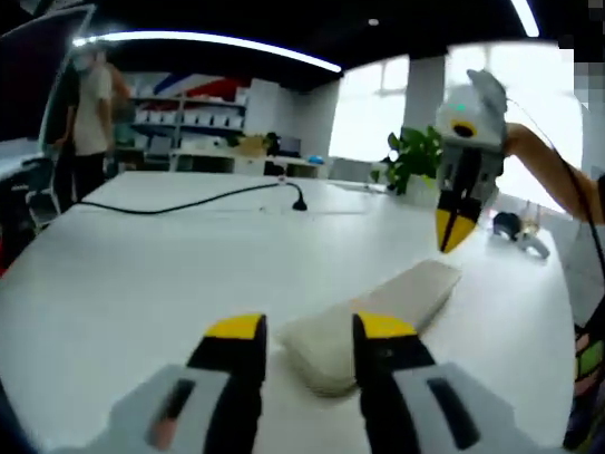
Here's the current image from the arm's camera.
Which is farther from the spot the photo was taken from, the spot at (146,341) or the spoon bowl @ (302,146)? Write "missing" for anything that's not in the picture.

missing

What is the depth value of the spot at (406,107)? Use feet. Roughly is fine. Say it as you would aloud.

nine feet

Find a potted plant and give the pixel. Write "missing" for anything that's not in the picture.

(415,157)

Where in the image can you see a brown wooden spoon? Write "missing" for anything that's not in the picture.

missing

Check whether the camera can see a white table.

yes

